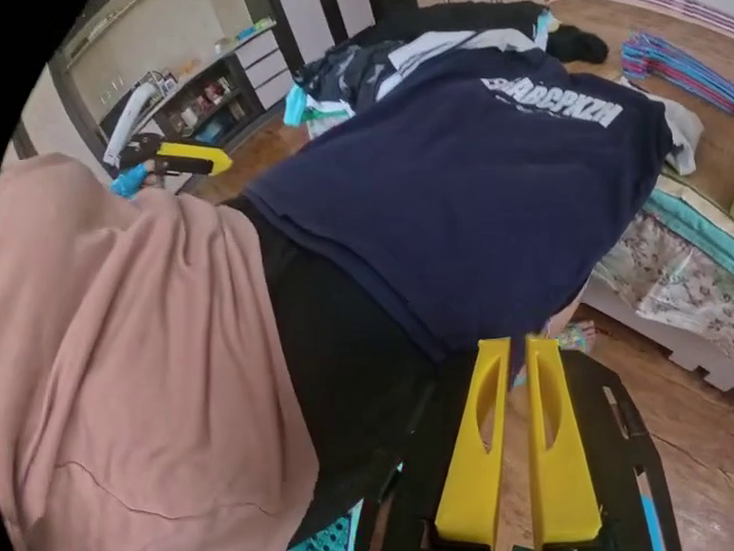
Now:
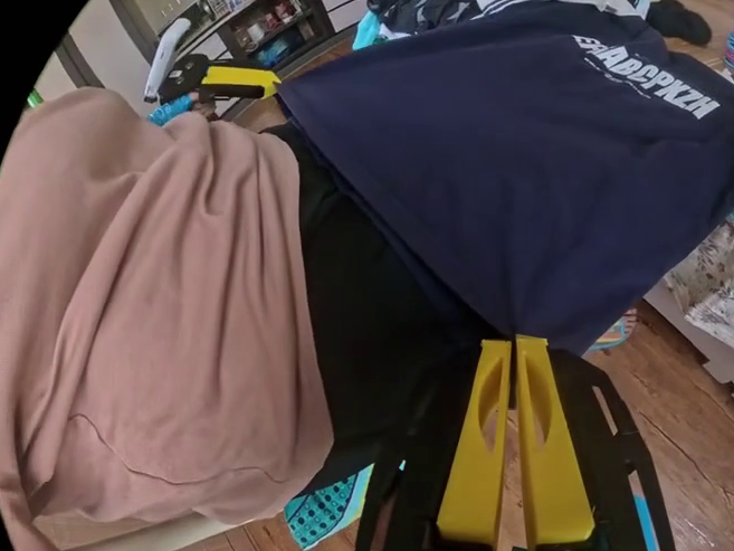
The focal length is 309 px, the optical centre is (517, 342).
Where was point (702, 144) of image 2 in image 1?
[613, 148]
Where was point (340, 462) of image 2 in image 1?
[329, 492]
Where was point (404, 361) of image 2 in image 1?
[375, 383]
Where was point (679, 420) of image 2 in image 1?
[660, 415]
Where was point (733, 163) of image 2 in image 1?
[641, 157]
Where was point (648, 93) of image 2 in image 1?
[557, 114]
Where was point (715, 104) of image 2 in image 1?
[618, 108]
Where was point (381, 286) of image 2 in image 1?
[344, 319]
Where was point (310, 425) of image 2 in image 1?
[295, 453]
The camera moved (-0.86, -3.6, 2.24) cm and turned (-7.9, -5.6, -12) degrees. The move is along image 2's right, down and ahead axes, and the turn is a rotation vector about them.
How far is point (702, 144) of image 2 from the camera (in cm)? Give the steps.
Match in image 1: (613, 148)
Lens distortion: too large to triangulate
Depth ≈ 34.2 cm
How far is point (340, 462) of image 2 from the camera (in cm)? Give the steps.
Match in image 1: (329, 492)
Lens distortion: too large to triangulate
Depth ≈ 21.7 cm
